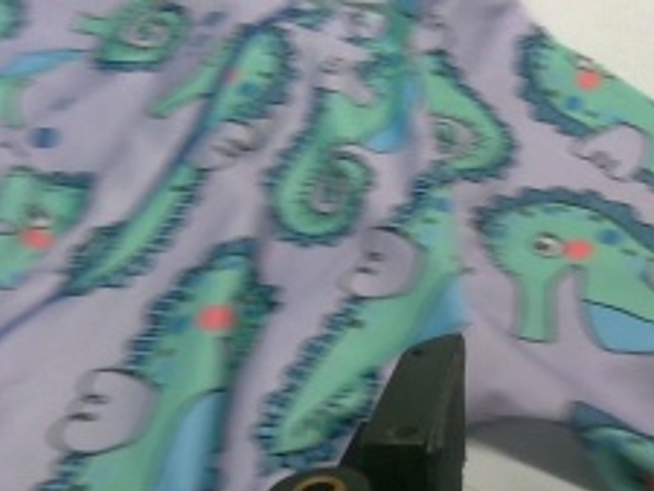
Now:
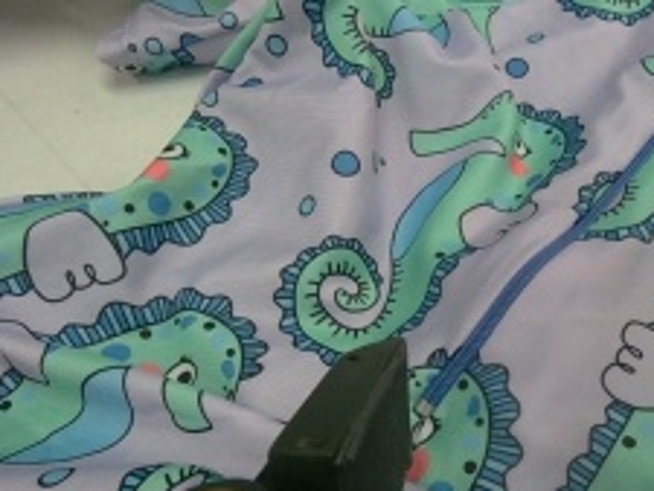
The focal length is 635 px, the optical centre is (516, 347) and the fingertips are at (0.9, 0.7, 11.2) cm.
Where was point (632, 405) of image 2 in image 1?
[85, 452]
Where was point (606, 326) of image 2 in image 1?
[61, 382]
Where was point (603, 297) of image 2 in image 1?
[62, 355]
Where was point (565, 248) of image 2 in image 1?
[32, 315]
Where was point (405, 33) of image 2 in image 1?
out of view
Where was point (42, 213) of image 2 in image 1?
out of view
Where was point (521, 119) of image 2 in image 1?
[50, 189]
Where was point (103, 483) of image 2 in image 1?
out of view
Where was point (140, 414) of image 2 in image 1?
out of view
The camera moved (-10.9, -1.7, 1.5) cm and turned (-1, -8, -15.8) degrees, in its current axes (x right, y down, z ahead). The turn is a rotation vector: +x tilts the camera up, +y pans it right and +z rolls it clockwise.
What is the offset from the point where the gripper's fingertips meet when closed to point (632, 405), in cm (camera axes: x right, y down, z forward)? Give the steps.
In image 1: (85, 452)
Lens distortion: small
Without the rotation = (85, 452) rotated by (1, 8, 15.8) degrees = (194, 333)
Parallax in x = 194 - 632 = -438 px
Pixels from centre = 194 - 516 = -322 px
Depth = (focal length × move right - pixels from centre × move ahead) / parallax = (635 × (-10.9) - (-322) × 1.5) / (-438) = (-6921.5 - (-483)) / (-438) = -6438.5 / (-438) = 14.7 cm
Right of the camera = (x - centre x) × depth / focal length = (632 - 516) × 14.7 / 635 = 2.7 cm
Down from the camera = (y - centre y) × depth / focal length = (405 - 347) × 14.7 / 635 = 1.3 cm
From the fingertips = (right, down, depth) - fingertips = (2.7, 1.3, 14.7) - (0.9, 0.7, 11.2) = (1.8, 0.6, 3.5) cm
Is that point where the fingertips would close? no
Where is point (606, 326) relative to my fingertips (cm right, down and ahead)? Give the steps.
In image 1: (61, 382)
Lens distortion: small
Without the rotation = (61, 382) rotated by (1, 8, 15.8) degrees = (191, 265)
Parallax in x = 191 - 606 = -415 px
Pixels from centre = 191 - 516 = -325 px
Depth = (focal length × move right - pixels from centre × move ahead) / parallax = (635 × (-10.9) - (-325) × 1.5) / (-415) = (-6921.5 - (-487.5)) / (-415) = -6434 / (-415) = 15.5 cm
Right of the camera = (x - centre x) × depth / focal length = (606 - 516) × 15.5 / 635 = 2.2 cm
Down from the camera = (y - centre y) × depth / focal length = (326 - 347) × 15.5 / 635 = -0.5 cm
From the fingertips = (right, down, depth) - fingertips = (2.2, -0.5, 15.5) - (0.9, 0.7, 11.2) = (1.3, -1.2, 4.3) cm
Is that point where the fingertips would close? no
